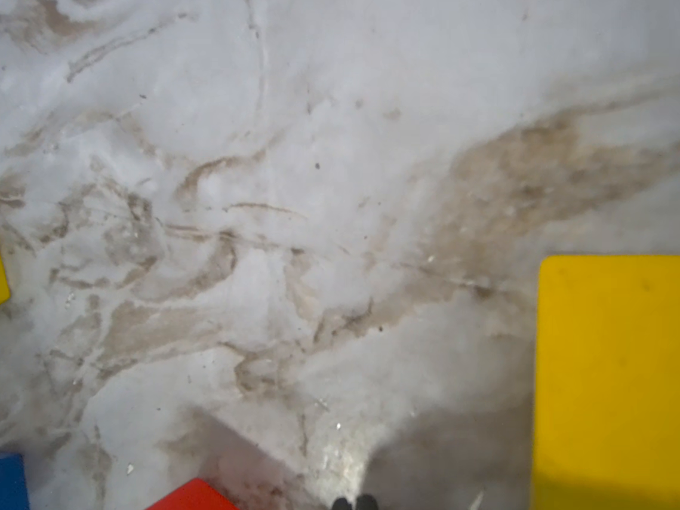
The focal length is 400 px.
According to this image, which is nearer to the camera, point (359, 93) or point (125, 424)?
point (359, 93)

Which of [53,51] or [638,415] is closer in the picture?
[638,415]

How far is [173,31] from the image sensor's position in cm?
12.4

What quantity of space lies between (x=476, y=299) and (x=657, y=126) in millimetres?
44

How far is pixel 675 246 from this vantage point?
71mm

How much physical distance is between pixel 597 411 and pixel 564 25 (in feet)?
0.22

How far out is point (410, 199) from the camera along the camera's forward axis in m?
0.09

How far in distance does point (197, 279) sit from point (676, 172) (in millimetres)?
116

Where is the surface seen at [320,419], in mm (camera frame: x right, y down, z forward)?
(-5, 40, 102)

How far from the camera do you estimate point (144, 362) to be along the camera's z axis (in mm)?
130

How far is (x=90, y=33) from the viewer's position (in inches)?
5.48

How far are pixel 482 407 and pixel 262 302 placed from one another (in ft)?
0.20

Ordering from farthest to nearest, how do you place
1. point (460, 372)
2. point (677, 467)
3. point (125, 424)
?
point (125, 424)
point (460, 372)
point (677, 467)

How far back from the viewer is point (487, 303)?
0.09 meters

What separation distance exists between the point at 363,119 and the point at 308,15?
1.17 inches

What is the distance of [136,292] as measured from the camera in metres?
0.13

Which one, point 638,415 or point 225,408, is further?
point 225,408

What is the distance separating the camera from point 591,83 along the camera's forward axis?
7.8 centimetres

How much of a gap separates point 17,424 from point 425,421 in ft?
0.55

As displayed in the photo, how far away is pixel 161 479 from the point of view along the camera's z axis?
127 mm

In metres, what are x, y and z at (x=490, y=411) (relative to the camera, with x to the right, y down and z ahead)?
(0.033, 0.032, 0.084)

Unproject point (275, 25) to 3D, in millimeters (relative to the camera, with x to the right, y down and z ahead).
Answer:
(-16, -55, 109)

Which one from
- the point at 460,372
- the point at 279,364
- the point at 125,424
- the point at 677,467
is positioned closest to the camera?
the point at 677,467
